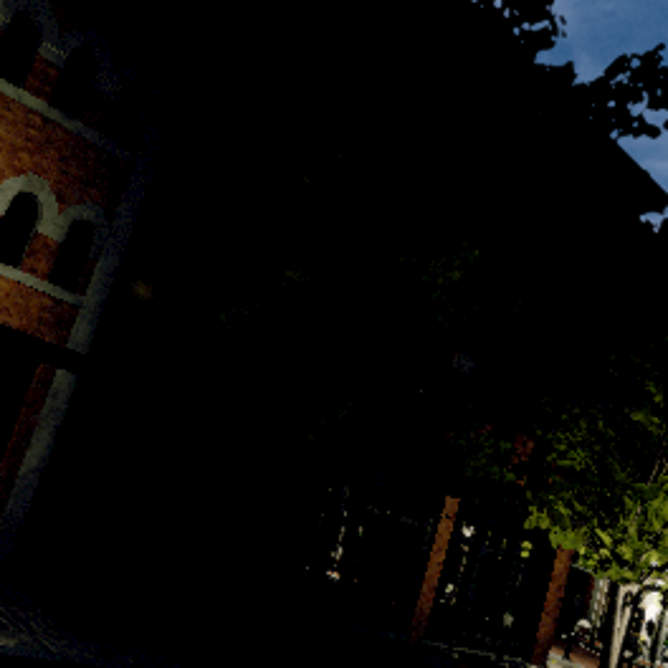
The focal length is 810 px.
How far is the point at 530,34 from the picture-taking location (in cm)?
1303

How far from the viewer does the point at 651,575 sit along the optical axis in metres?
17.4

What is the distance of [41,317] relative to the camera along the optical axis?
39.8 feet

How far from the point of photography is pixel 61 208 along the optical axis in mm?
12255

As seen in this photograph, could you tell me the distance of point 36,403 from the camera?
39.9 ft
